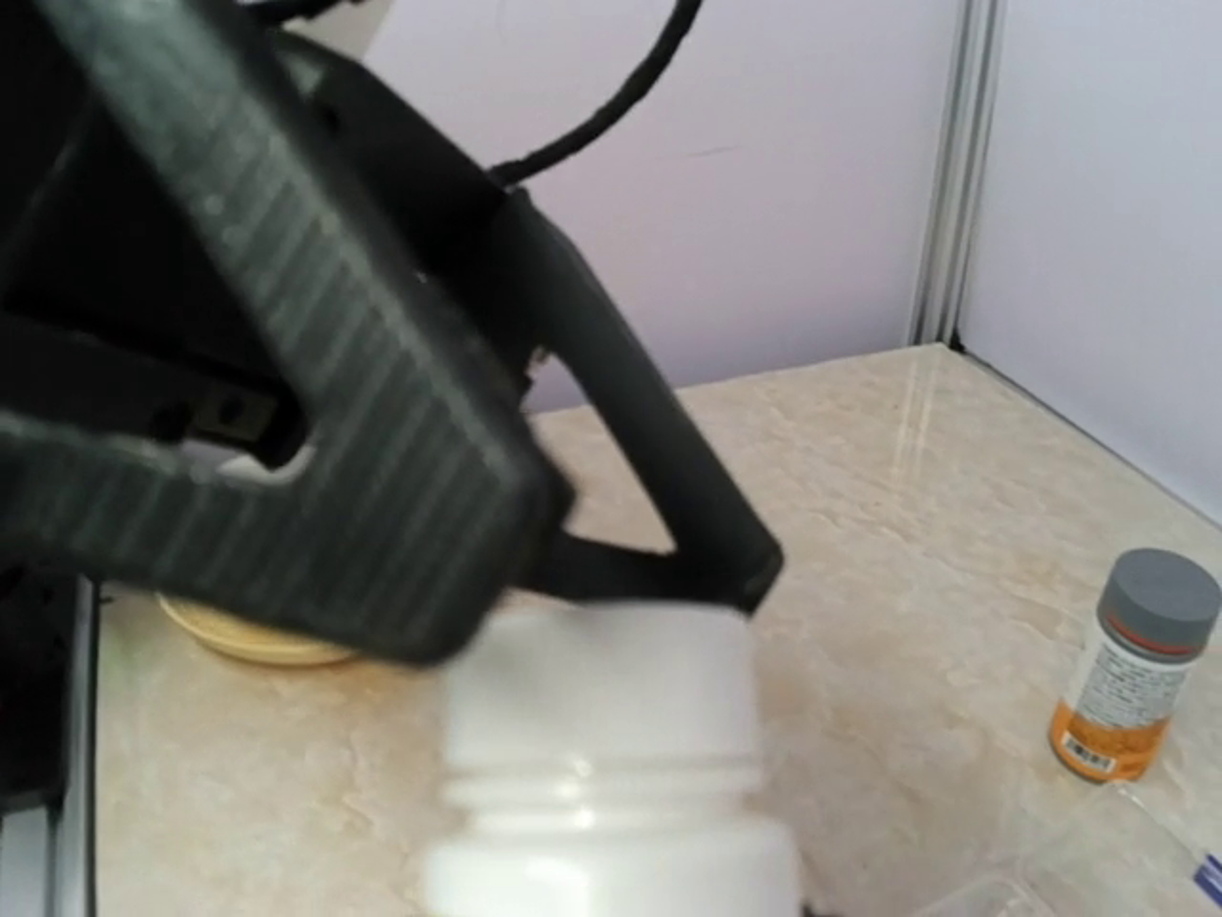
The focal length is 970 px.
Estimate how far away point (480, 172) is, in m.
0.153
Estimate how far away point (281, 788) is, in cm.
42.7
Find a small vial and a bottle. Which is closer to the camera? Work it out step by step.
Small vial: pixel (1159, 602), depth ≈ 38.1 cm
Bottle: pixel (604, 726), depth ≈ 7.2 cm
Compare the depths: 7.2 < 38.1
Answer: bottle
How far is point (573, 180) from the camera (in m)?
0.705
